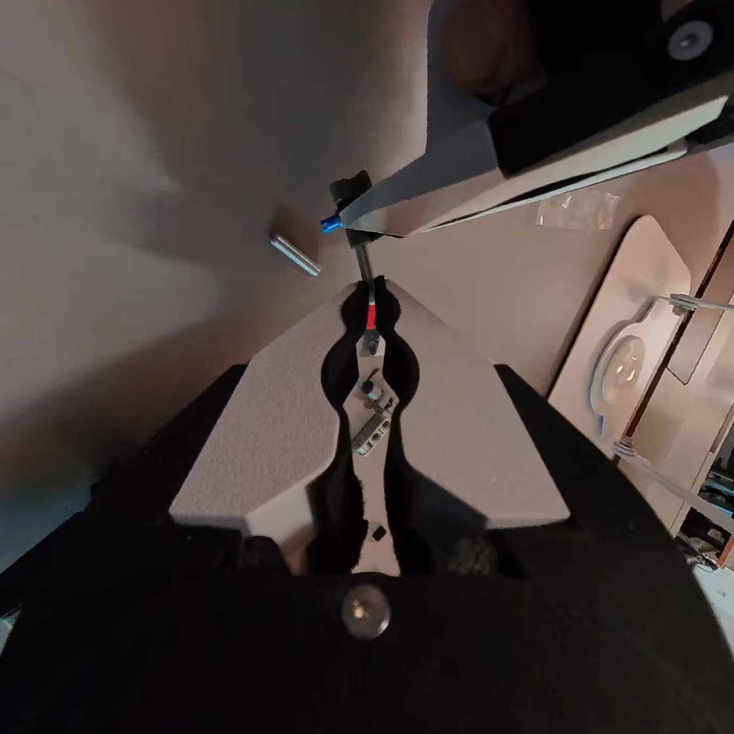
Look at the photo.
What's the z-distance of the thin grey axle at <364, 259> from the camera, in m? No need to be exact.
It's about 0.15 metres away.

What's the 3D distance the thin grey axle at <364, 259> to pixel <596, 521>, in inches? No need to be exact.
Roughly 4 inches.

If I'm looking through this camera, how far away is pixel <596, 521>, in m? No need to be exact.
0.07 metres, roughly.

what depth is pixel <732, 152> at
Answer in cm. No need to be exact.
Estimated at 35 centimetres.

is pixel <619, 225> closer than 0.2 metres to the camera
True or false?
false

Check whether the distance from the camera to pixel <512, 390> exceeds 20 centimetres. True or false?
false

